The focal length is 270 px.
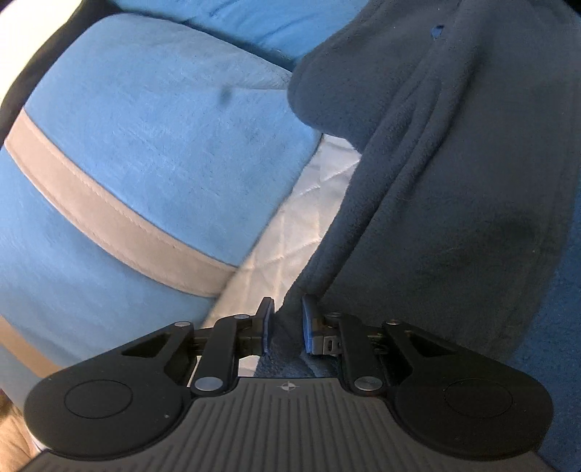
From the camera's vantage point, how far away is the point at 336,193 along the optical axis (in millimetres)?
191

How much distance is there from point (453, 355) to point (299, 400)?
0.158ft

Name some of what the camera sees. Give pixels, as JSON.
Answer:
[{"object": "dark navy fleece garment", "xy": [454, 163]}, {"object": "grey band", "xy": [115, 224]}]

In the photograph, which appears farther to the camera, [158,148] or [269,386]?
[158,148]

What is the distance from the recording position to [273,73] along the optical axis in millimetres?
179

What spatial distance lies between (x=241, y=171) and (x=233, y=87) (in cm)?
6.4

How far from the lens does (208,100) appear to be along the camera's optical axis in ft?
0.541

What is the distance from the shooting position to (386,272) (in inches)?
4.52

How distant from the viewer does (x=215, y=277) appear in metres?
0.237

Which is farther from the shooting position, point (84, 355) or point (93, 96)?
point (84, 355)

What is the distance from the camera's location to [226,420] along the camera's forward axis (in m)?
0.048

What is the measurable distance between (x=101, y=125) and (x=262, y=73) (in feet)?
0.422

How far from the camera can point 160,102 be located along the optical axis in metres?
0.156

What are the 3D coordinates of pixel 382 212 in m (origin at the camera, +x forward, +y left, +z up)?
(0.117, -0.042, 0.014)

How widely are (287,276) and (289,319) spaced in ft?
0.247

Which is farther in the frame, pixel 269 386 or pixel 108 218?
pixel 108 218

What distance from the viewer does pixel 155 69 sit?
15.3cm

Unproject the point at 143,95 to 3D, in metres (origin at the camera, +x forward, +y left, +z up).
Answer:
(0.153, 0.106, 0.108)
